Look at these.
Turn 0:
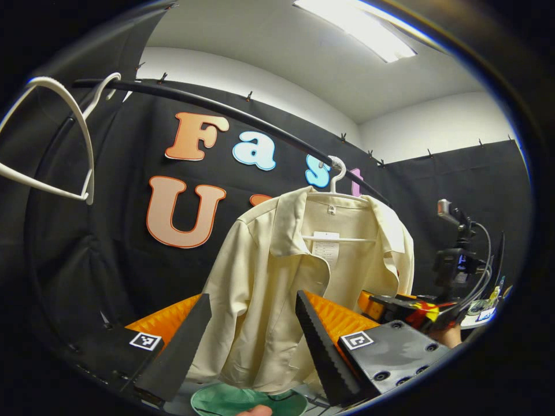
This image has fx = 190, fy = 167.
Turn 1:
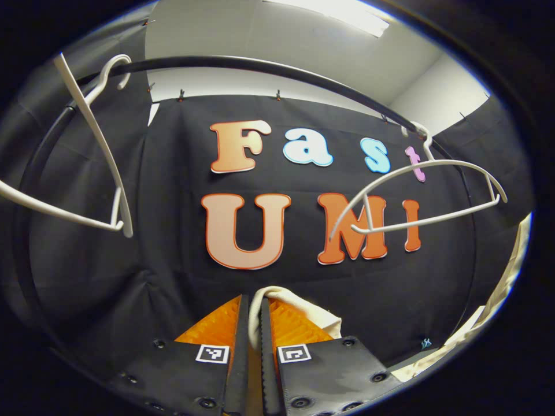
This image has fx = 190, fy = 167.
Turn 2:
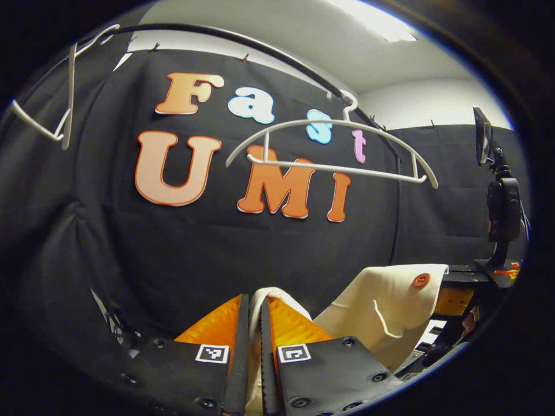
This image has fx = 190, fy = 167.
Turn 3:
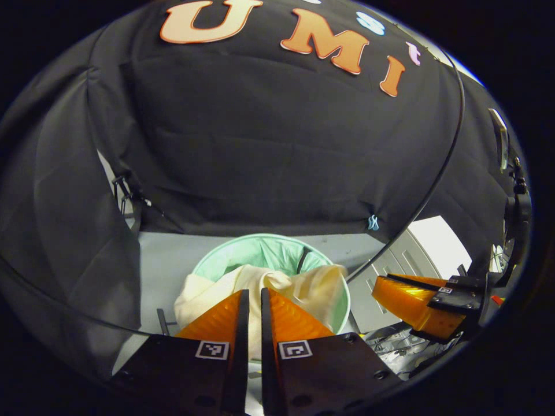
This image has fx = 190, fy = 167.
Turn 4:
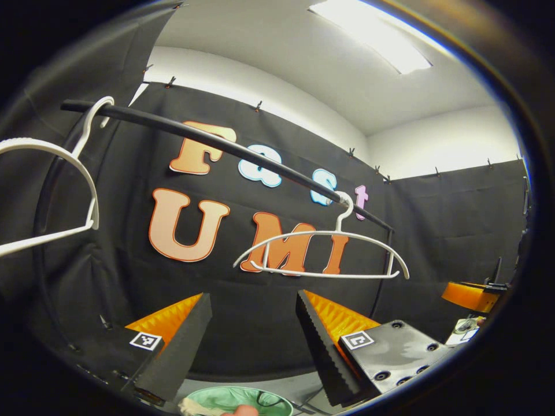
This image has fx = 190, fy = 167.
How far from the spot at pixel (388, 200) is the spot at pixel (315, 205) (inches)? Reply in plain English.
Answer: Measured point to point, the spot at pixel (315, 205) and the spot at pixel (388, 200) are 32 inches apart.
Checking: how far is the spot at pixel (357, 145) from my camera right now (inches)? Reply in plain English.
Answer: The distance from the camera to the spot at pixel (357, 145) is 76 inches.
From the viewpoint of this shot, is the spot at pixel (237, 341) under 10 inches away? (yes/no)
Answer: No
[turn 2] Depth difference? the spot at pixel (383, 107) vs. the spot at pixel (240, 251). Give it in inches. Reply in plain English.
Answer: From the viewpoint, the spot at pixel (383, 107) is farther than the spot at pixel (240, 251) by approximately 36 inches.
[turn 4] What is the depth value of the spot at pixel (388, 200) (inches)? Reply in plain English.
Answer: In camera coordinates, the spot at pixel (388, 200) has a depth of 52 inches.
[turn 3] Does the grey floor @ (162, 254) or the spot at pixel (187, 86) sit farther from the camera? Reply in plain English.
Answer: Comparing the grey floor @ (162, 254) with the spot at pixel (187, 86), the object at greater depth is the grey floor @ (162, 254).
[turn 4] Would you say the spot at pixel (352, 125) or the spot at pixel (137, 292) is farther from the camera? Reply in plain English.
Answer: Of the spot at pixel (352, 125) and the spot at pixel (137, 292), the more remote from the camera is the spot at pixel (352, 125).
